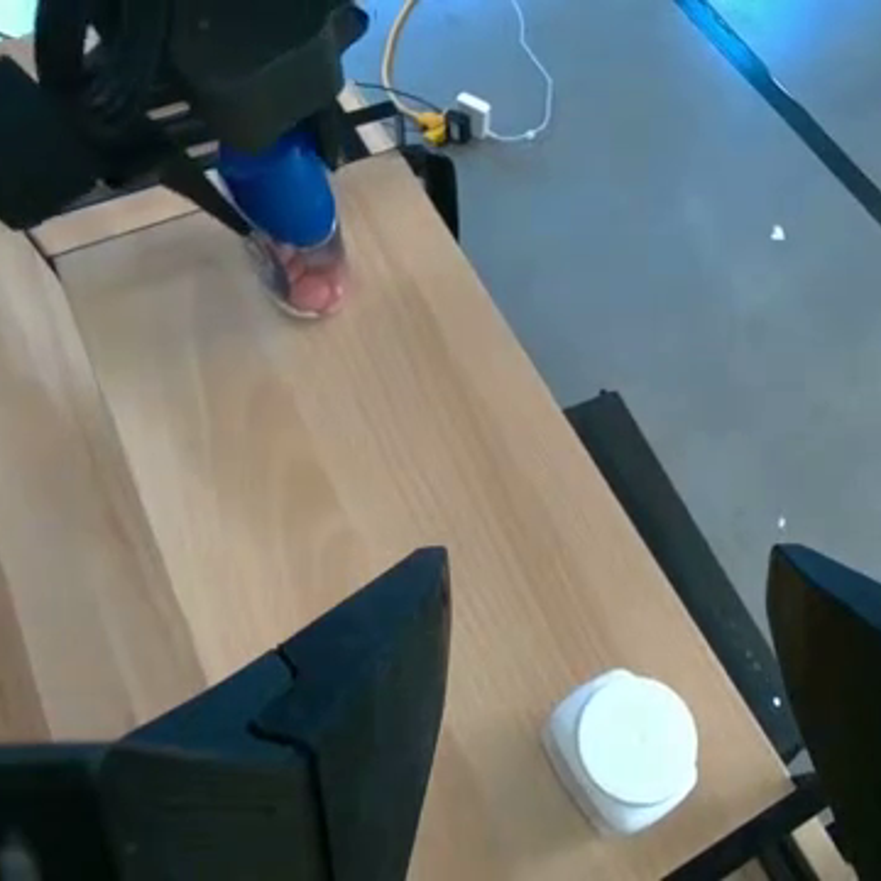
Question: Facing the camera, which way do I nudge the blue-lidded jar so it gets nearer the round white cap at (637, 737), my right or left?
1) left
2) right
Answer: 1) left

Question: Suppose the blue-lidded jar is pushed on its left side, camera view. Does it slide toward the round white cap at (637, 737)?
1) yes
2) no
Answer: 1) yes

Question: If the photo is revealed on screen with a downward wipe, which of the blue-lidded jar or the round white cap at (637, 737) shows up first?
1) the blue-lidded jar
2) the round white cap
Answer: 1) the blue-lidded jar

